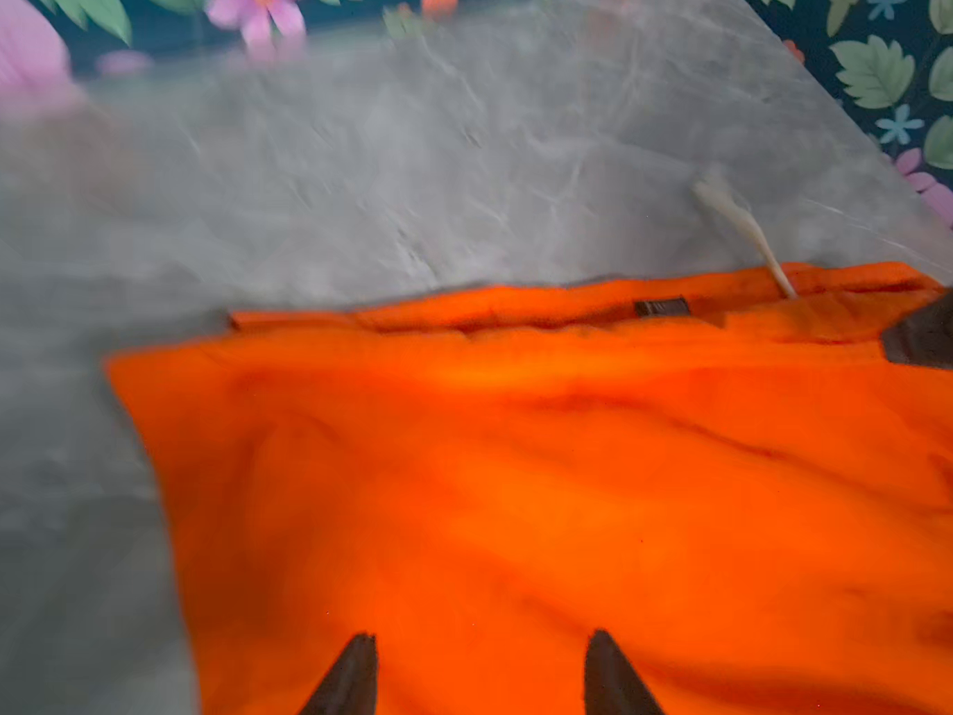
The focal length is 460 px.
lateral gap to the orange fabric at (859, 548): right 7.6 inches
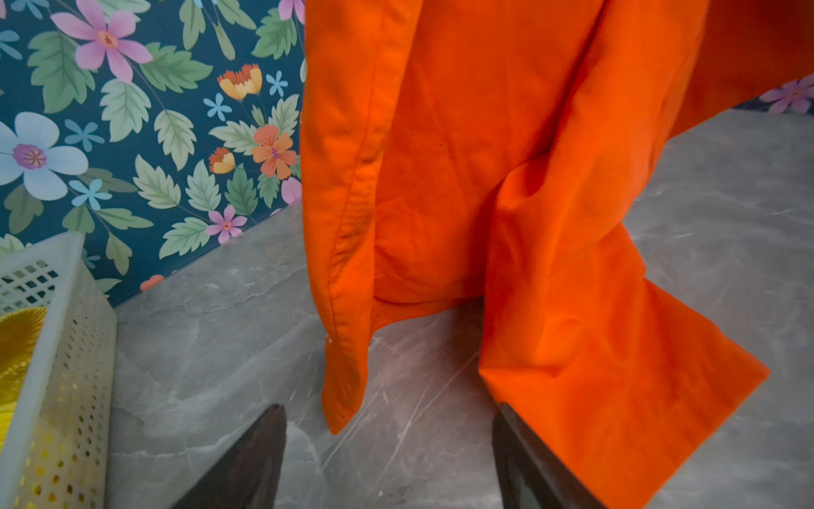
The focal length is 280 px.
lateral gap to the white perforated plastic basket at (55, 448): left 8.7 inches
